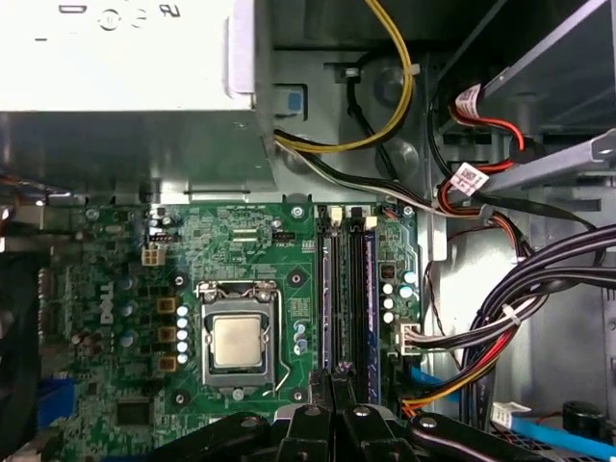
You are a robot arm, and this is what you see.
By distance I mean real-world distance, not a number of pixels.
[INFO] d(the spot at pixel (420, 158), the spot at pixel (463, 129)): 3.3 centimeters.
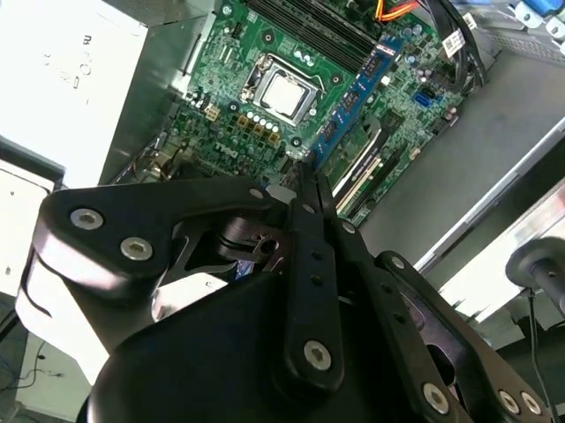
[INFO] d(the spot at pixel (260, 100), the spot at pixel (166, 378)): 32.2 centimeters.
